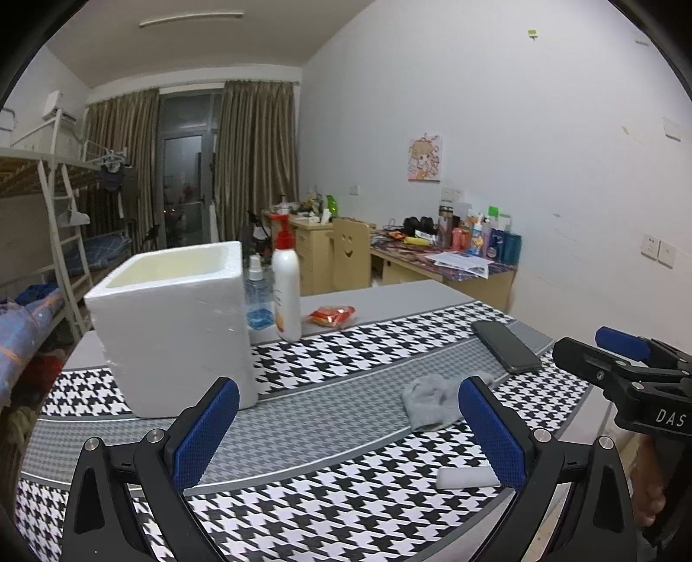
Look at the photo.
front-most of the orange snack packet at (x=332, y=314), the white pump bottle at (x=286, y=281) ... the white pump bottle
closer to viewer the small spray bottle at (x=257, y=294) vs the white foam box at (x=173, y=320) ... the white foam box
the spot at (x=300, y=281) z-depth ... 2262 millimetres
